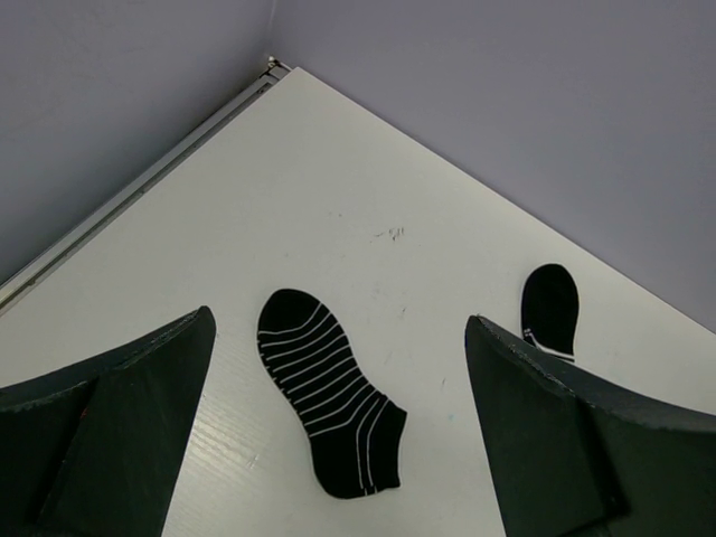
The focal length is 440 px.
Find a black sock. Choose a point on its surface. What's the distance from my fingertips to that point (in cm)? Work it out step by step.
Where the fingertips would meet: pixel (339, 323), depth ≈ 14.9 cm
Black sock: pixel (351, 422), depth ≈ 40.3 cm
Ahead = object depth - fingertip depth = 40.3 - 14.9 = 25.4 cm
Right of the fingertips ≈ 0.2 cm
Down from the fingertips ≈ 12.1 cm
Distance = sqrt(ahead^2 + right^2 + down^2) = sqrt(25.4^2 + 0.2^2 + 12.1^2) = 28.1 cm
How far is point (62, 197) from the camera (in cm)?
42.2
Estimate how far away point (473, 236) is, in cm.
57.5
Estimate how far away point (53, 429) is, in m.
0.071
